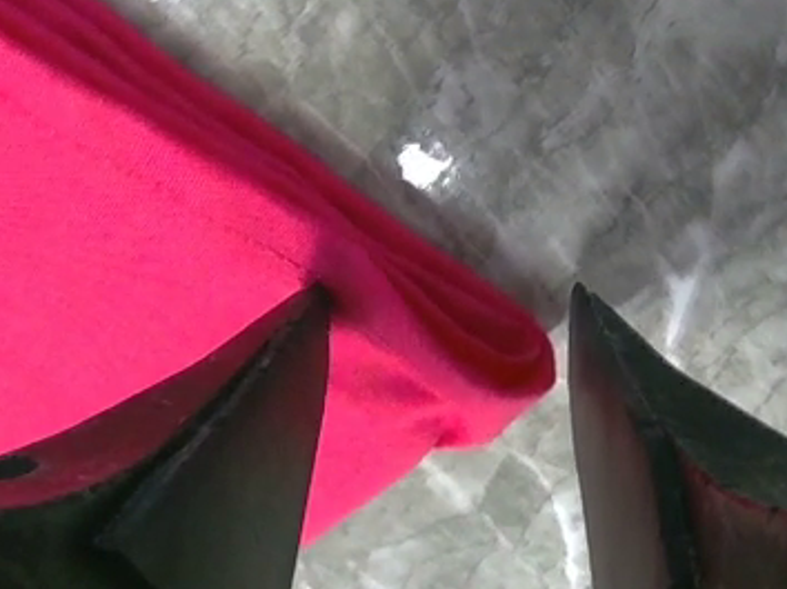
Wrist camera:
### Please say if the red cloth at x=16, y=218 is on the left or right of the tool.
left

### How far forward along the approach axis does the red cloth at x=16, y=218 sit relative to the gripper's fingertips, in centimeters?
1.0 centimeters

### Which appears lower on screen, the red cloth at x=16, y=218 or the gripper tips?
the gripper tips

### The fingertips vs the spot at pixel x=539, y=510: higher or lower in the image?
higher

